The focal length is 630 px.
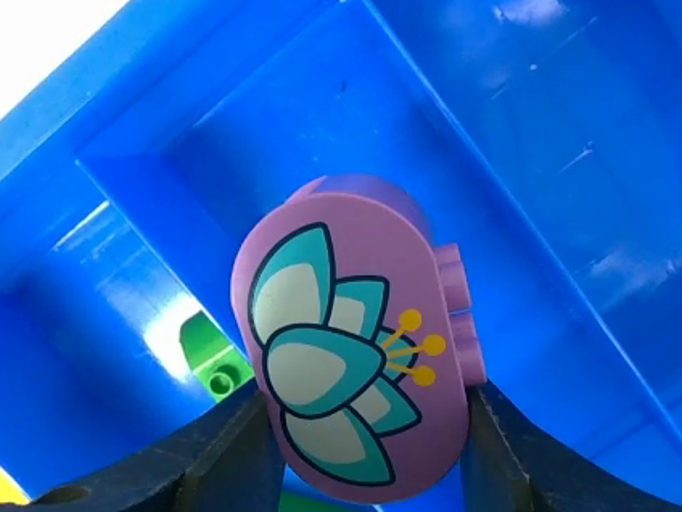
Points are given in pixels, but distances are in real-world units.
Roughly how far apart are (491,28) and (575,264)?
0.09 meters

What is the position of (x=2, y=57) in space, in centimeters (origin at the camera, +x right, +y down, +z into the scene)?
(-11.5, -6.7, 23.0)

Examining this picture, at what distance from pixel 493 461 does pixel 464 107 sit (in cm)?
14.9

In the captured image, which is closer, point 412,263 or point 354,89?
point 412,263

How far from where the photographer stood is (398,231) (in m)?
0.11

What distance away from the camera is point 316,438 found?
0.391ft

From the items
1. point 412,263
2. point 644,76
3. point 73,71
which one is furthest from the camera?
point 644,76

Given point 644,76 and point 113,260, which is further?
point 113,260

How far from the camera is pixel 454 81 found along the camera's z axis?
0.21 metres

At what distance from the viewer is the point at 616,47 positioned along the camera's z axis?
20.5 cm

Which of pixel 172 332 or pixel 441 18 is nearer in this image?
pixel 441 18

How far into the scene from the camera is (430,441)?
11.6 cm

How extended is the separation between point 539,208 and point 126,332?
0.16 meters

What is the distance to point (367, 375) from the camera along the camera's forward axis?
11.4 cm

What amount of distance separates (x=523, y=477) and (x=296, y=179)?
15.8cm

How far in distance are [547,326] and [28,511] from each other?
0.19 meters

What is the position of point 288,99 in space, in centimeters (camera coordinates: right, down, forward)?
(-1.7, -5.2, 21.8)

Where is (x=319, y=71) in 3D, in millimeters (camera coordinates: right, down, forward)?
(-7, -61, 215)

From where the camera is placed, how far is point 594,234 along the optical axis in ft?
0.71

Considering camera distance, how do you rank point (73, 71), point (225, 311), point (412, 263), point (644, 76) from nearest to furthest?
1. point (412, 263)
2. point (73, 71)
3. point (225, 311)
4. point (644, 76)

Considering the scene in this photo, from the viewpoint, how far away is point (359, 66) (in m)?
0.21

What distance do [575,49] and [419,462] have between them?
0.502 feet

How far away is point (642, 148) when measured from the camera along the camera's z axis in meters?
0.21
